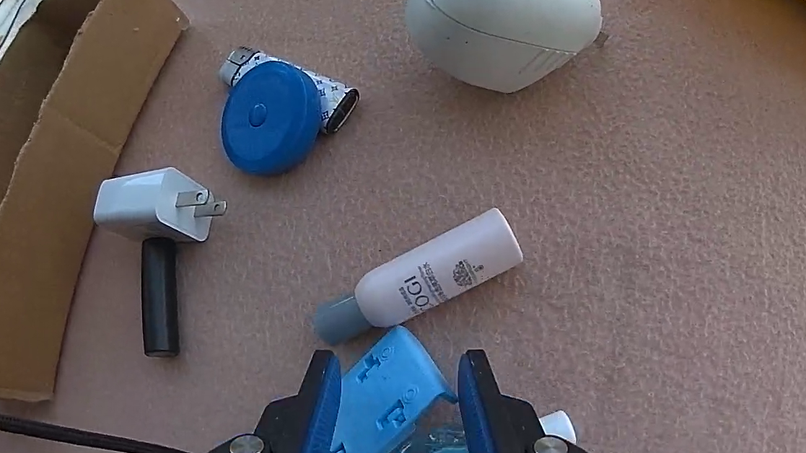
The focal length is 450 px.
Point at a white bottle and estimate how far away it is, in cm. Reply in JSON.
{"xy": [439, 277], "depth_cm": 13.9}
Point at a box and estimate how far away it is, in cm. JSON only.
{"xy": [58, 150], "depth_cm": 17.0}
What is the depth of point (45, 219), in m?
0.171
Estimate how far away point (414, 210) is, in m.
0.163
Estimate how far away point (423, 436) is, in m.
0.132
